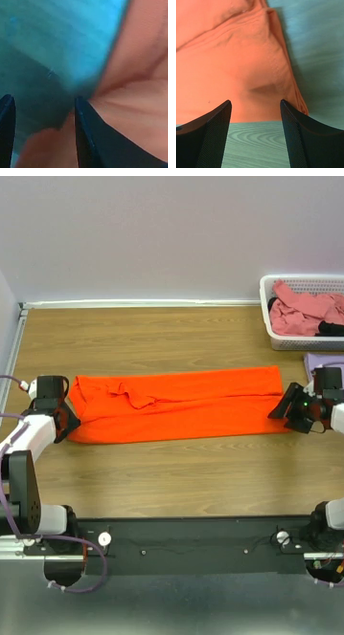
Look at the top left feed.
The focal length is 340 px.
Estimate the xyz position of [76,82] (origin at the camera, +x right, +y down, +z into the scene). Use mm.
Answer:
(-4, -1, 161)

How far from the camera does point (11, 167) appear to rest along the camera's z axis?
169mm

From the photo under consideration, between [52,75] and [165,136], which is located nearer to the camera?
[52,75]

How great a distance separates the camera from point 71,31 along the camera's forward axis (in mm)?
151

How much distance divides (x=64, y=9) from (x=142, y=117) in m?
0.065

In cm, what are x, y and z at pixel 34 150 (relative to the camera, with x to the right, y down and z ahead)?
(-2.4, 3.2, 16.5)

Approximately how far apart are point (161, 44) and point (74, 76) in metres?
0.043

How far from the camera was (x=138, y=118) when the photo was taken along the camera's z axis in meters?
0.170

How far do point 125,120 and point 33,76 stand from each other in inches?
1.96

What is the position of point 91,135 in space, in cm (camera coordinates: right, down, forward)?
(0.2, 1.5, 10.0)

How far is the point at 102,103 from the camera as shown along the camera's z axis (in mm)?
163

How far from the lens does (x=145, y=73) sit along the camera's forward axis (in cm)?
16.5

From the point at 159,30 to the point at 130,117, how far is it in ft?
0.143

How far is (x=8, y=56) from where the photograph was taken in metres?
0.149

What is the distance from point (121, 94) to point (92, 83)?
0.014m

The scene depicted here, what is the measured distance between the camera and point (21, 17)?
0.144 metres

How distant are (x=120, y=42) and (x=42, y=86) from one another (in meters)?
0.041

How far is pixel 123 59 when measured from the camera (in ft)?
0.522

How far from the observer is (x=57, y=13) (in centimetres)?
14.7
